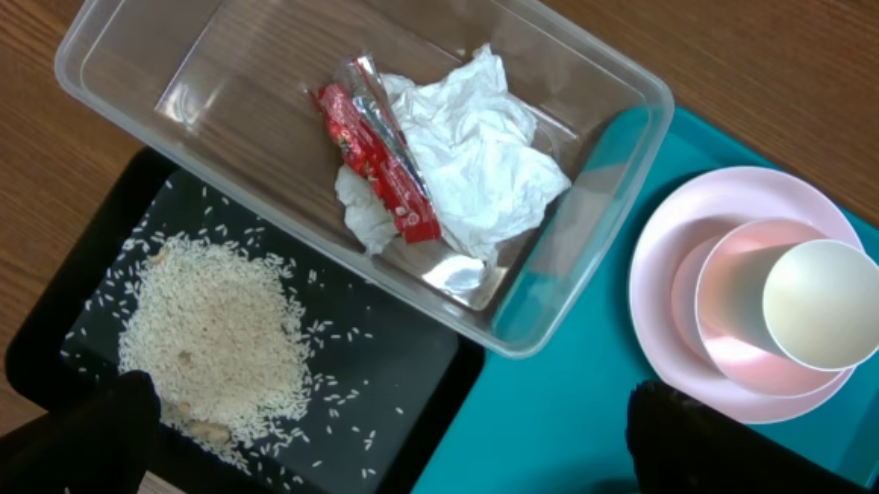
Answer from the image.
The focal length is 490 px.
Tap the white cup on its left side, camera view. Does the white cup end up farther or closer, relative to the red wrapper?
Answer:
farther
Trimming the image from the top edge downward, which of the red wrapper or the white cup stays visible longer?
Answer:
the white cup
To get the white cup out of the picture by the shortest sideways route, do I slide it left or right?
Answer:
right
